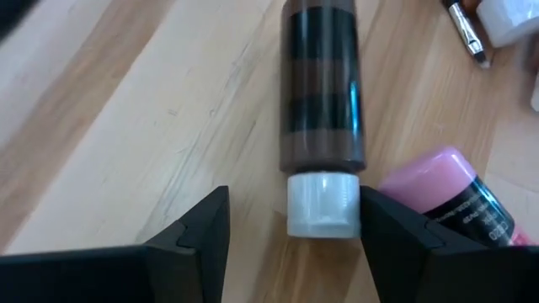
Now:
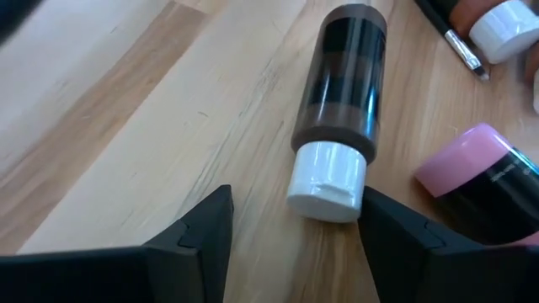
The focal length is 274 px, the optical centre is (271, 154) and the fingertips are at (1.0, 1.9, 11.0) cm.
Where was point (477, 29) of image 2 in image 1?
[486, 4]
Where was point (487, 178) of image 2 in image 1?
[450, 209]
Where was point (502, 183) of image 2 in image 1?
[462, 216]
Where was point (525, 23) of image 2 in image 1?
[537, 7]
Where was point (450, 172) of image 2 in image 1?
[417, 196]
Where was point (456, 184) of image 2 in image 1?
[423, 209]
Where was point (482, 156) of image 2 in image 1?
[446, 187]
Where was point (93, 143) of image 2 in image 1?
[61, 147]
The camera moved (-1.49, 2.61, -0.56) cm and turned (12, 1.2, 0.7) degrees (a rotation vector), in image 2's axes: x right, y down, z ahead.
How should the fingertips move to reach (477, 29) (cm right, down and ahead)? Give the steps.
Match in image 1: (486, 4)
Lens distortion: small
Corrected for the turn = (486, 4) rotated by (-12, -1.2, -0.7) degrees = (458, 71)
Disparity in y = 71 - 29 = 42 px
Pixels from centre = 71 - 154 = -83 px
Depth = (focal length × move down - pixels from centre × move ahead) / disparity = (274 × 2.61 - (-83) × (-0.56)) / 42 = (715.14 - 46.48) / 42 = 668.66 / 42 = 15.9 cm
Right of the camera ≈ 12.2 cm
Down from the camera ≈ -7.4 cm
Offset = (right, down, depth) - fingertips = (12.2, -7.4, 15.9) - (1.0, 1.9, 11.0) = (11.2, -9.3, 4.9) cm
If I closed now, would that point be between the fingertips? no
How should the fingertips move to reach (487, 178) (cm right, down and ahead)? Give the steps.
Match in image 1: (450, 209)
Lens distortion: small
Corrected for the turn = (450, 209) rotated by (-12, -1.2, -0.7) degrees = (454, 269)
Disparity in y = 269 - 178 = 91 px
Pixels from centre = 269 - 154 = 115 px
Depth = (focal length × move down - pixels from centre × move ahead) / disparity = (274 × 2.61 - 115 × (-0.56)) / 91 = (715.14 - (-64.4)) / 91 = 779.54 / 91 = 8.6 cm
Right of the camera ≈ 6.9 cm
Down from the camera ≈ 0.8 cm
Offset = (right, down, depth) - fingertips = (6.9, 0.8, 8.6) - (1.0, 1.9, 11.0) = (5.9, -1.1, -2.4) cm
If I closed now, would that point be between the fingertips? no
